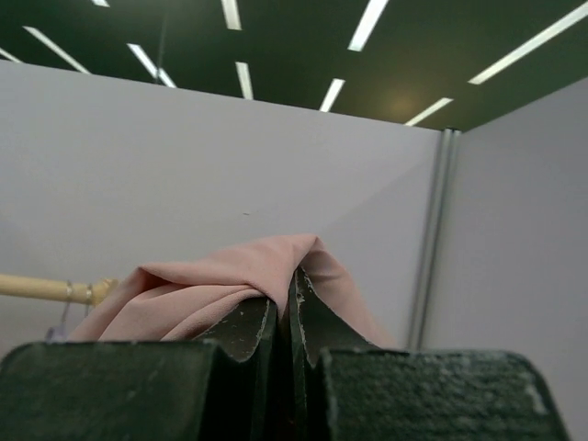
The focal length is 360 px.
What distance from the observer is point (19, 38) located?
8.248 ft

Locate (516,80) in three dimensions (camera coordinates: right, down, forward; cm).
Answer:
(146.2, -94.0, 233.5)

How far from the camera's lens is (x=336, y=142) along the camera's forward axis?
77.6cm

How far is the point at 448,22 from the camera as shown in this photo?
203.7 centimetres

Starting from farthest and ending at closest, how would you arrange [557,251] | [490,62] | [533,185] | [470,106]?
[470,106] > [490,62] > [533,185] > [557,251]

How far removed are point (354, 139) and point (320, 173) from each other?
10.5 cm

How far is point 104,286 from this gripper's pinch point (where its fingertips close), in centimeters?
45.0

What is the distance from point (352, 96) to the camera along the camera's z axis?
271.3cm

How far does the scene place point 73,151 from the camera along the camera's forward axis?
2.374 feet

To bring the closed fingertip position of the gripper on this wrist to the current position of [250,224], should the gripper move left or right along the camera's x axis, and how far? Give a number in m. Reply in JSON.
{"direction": "left", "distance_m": 0.087}

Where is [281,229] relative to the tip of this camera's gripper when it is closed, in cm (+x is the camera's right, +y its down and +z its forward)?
(-2.2, -0.8, 60.9)

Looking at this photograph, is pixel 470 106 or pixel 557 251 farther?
pixel 470 106

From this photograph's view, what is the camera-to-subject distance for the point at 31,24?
2.426 m

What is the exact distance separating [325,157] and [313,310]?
2.303 feet

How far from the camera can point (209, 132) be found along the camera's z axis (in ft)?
2.455

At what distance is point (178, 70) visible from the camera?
8.690 ft

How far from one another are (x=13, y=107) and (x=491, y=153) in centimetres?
94.7

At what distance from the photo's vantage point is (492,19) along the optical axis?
6.503 ft

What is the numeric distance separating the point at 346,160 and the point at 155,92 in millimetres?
424

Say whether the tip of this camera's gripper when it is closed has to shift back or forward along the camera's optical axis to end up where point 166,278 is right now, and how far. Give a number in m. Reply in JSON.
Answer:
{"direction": "back", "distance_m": 0.036}

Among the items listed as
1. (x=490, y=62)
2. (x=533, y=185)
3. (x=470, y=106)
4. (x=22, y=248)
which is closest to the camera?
(x=533, y=185)

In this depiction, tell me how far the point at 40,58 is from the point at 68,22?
1.550ft

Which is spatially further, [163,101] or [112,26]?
[112,26]

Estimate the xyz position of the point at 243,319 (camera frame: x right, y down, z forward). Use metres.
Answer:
(-0.013, 0.024, 0.088)

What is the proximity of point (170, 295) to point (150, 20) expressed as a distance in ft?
8.764

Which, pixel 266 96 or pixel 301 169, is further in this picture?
pixel 266 96

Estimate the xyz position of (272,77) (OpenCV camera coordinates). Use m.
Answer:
(-0.158, -1.069, 2.628)
